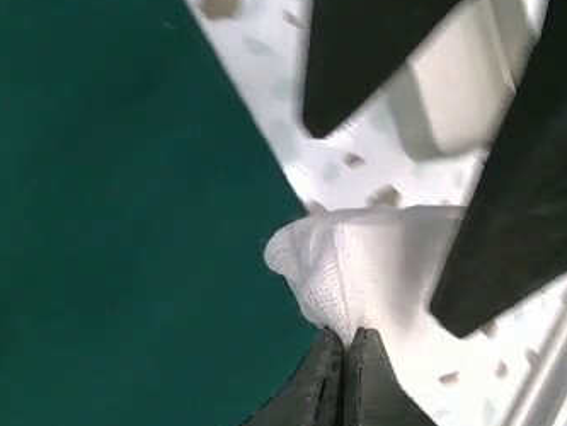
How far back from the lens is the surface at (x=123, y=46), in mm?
roughly 305 millimeters
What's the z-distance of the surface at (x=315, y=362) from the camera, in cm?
roughly 12.0 centimeters
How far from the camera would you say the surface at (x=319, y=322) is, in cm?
roughly 14.0 centimeters
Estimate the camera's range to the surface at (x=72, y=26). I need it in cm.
roughly 29.7 centimeters
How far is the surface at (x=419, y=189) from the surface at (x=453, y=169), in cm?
roughly 2.7 centimeters
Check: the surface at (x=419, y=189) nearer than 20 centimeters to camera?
no
